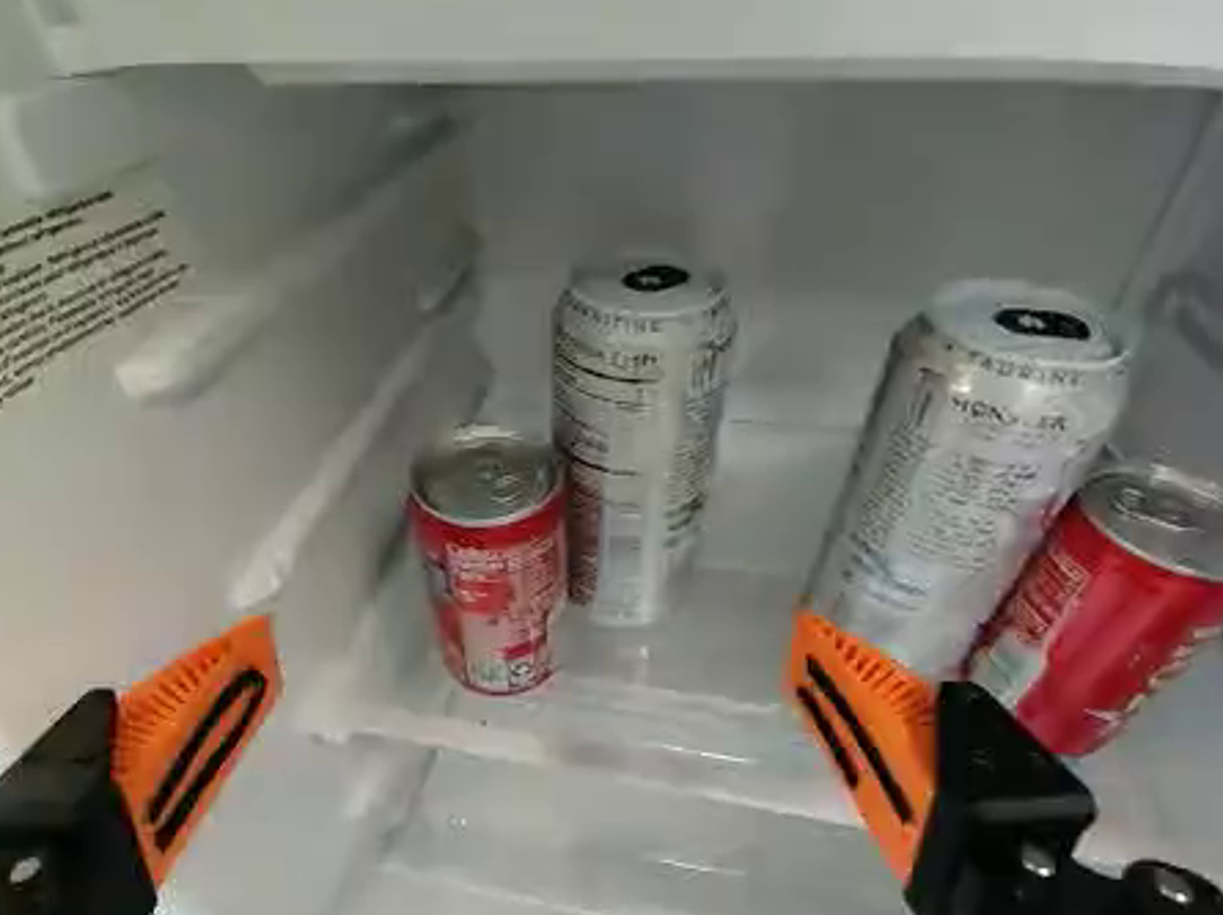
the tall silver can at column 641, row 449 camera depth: 9.3in.
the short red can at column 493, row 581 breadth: 2.0in.
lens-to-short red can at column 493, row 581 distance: 9.2in.
